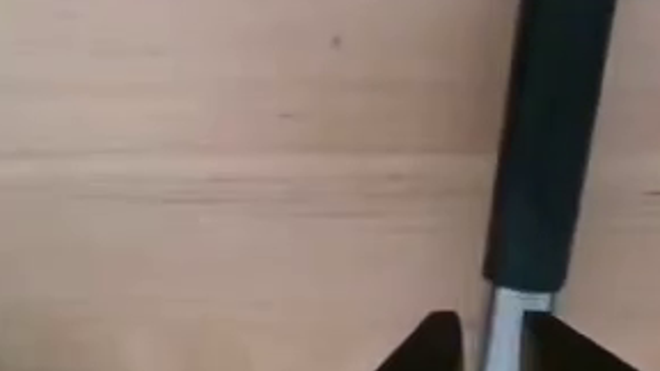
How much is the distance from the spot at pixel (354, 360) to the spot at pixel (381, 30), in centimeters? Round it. 9 cm
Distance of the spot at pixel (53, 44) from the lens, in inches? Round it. 8 in
